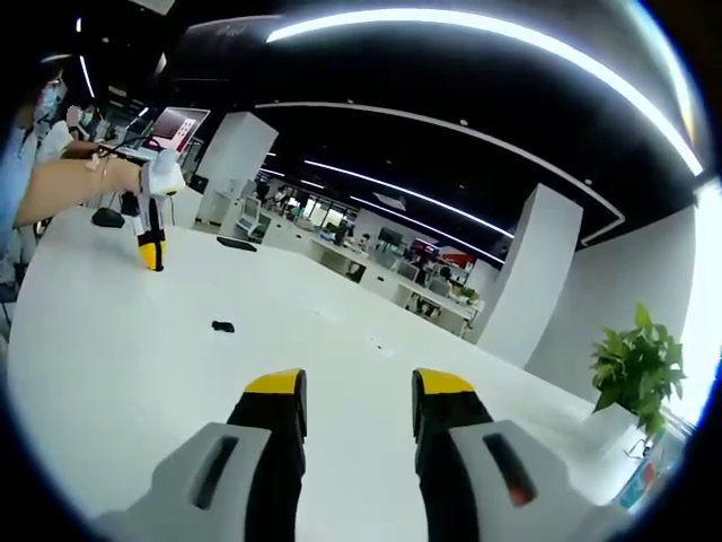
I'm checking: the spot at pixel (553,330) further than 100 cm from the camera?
yes
